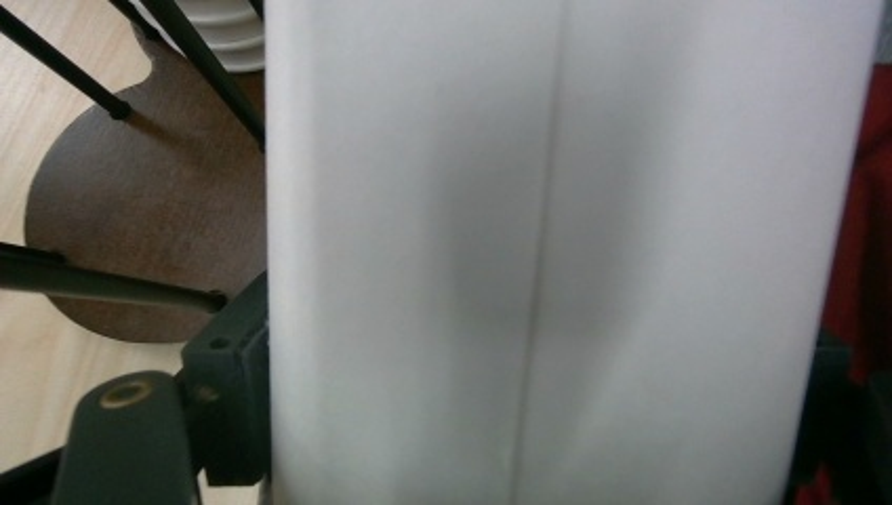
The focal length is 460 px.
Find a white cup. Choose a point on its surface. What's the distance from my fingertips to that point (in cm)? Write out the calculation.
Where the fingertips would meet: pixel (487, 278), depth ~ 11.2 cm
White cup: pixel (569, 253), depth ~ 5.5 cm
Ahead = object depth - fingertip depth = 5.5 - 11.2 = -5.7 cm
Right of the fingertips ~ 0.4 cm
Down from the fingertips ~ -0.6 cm
Total distance = sqrt(ahead**2 + right**2 + down**2) = sqrt((-5.7)**2 + 0.4**2 + (-0.6)**2) = 5.7 cm
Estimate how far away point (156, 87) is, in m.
0.186
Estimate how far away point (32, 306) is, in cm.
17.6
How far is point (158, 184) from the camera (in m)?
0.176
